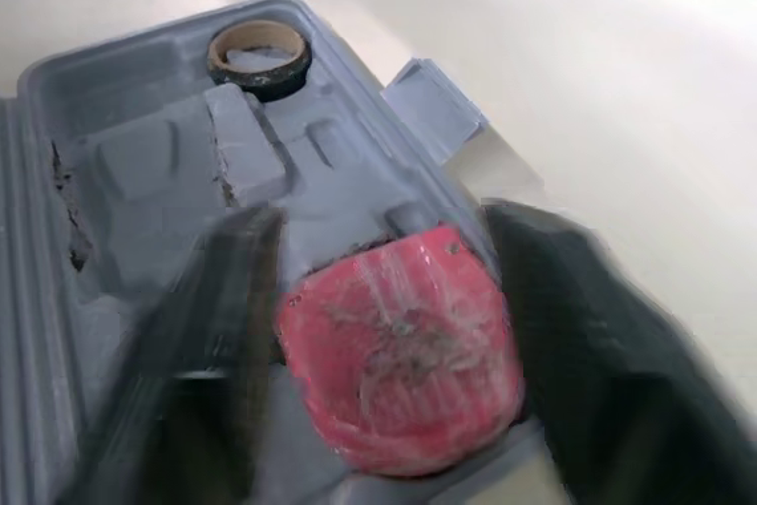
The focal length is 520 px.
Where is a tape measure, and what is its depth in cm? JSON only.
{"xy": [393, 354], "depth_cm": 12.6}
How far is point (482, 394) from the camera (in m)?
0.118
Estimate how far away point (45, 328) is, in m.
0.143
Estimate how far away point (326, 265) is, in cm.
15.4
